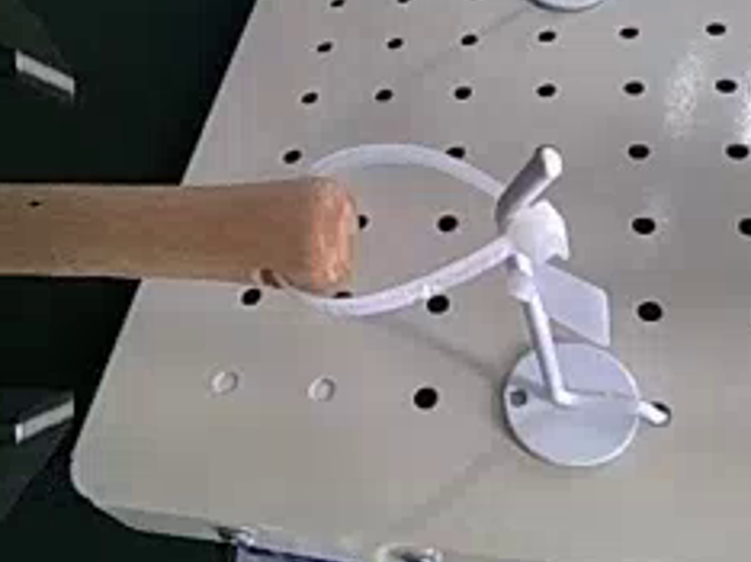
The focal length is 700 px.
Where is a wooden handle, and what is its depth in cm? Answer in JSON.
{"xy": [239, 236], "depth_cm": 11.4}
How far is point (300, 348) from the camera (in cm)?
20.1
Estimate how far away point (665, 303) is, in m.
0.187
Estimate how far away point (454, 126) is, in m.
0.240
